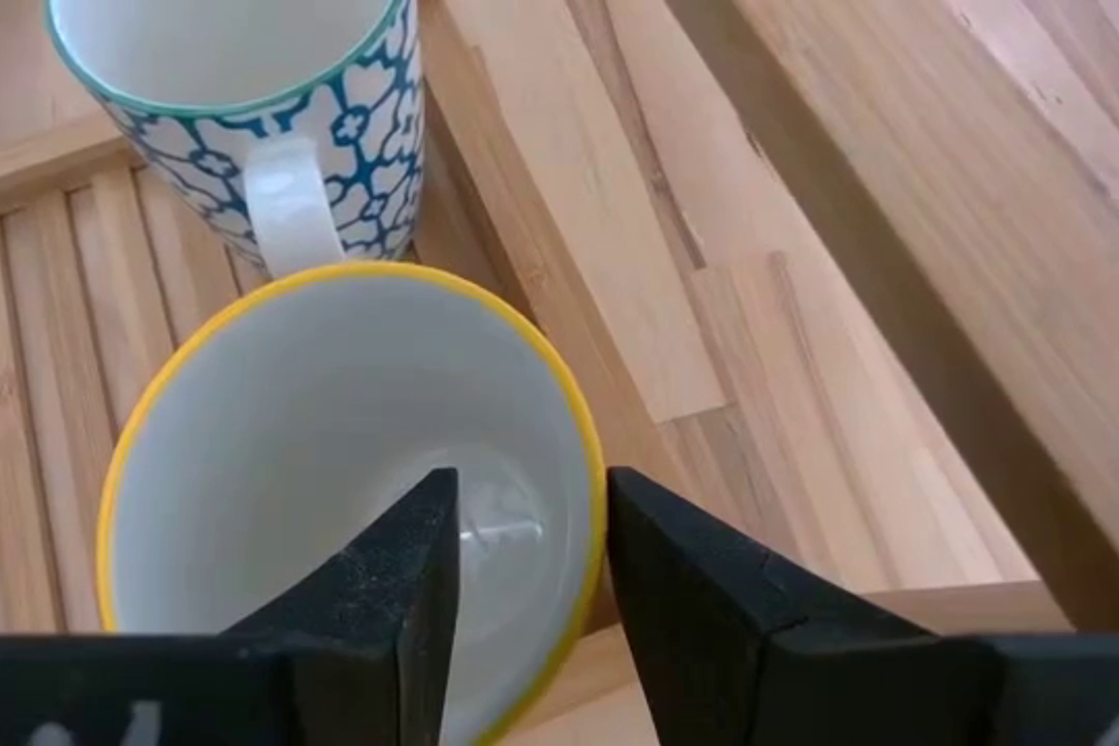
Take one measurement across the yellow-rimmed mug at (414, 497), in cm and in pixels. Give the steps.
Physical size ≈ 7.7 cm
Opposite edges: (140, 403), (600, 562)
Apparent size = √((600 − 140)² + (562 − 403)²) = 487 px
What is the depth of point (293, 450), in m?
0.13
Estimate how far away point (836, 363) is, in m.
0.23
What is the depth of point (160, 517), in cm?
11.2
